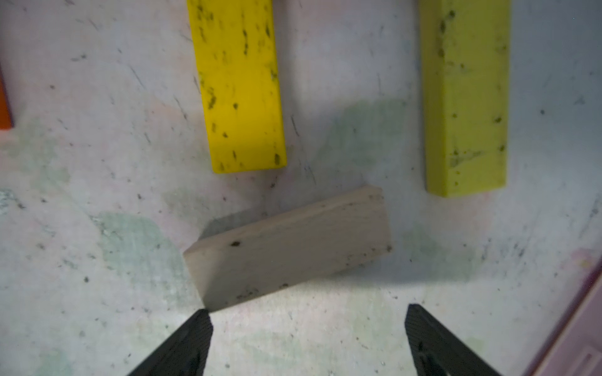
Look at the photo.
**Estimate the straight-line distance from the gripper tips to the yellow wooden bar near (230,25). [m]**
0.112

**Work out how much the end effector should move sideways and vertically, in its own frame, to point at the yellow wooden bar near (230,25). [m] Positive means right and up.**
[-0.027, 0.105]

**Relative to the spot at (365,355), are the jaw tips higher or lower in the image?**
higher

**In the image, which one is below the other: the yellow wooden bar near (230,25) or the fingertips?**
the fingertips

